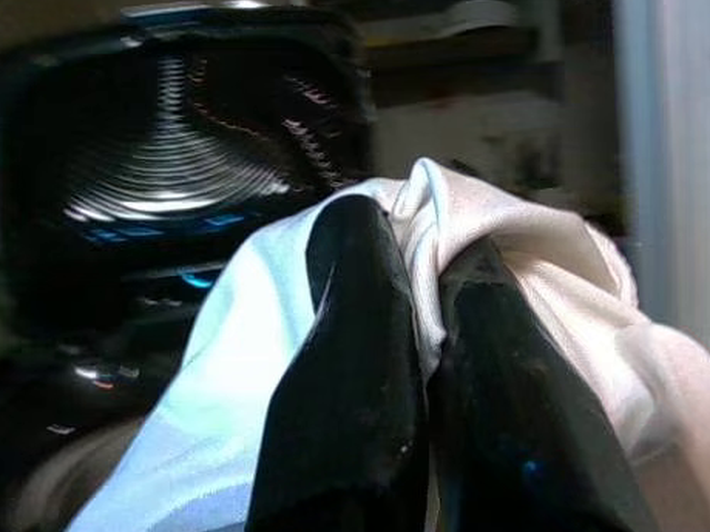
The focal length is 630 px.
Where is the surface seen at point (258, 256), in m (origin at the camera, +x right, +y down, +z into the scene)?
(-0.019, -0.002, 0.122)

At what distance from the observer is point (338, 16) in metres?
0.666

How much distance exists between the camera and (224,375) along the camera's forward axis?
4.11 inches

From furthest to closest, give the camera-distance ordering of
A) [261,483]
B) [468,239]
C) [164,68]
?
1. [164,68]
2. [468,239]
3. [261,483]

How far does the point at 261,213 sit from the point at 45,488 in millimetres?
432

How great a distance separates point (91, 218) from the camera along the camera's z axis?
64.0 centimetres

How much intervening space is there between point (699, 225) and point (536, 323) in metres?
0.332

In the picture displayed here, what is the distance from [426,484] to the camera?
6.3 centimetres

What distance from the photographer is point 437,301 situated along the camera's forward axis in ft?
0.249

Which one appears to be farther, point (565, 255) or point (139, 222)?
point (139, 222)

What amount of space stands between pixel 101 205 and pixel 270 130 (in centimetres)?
18.9

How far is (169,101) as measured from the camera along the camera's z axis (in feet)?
2.067

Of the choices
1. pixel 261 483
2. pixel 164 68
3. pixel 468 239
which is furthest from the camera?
pixel 164 68

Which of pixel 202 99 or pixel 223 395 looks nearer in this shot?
pixel 223 395

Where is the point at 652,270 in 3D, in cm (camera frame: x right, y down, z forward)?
(18.7, 0.3, 39.0)

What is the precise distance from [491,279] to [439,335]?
0.010m

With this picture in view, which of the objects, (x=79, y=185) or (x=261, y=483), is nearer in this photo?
(x=261, y=483)

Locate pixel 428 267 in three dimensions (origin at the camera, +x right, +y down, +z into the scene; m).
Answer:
(0.009, 0.000, 0.081)

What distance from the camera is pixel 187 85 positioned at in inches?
24.78

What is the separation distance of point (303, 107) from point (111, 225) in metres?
0.231

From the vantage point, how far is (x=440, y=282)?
0.262 ft

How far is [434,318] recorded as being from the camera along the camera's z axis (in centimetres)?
7.3

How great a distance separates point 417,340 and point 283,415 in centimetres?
1.8
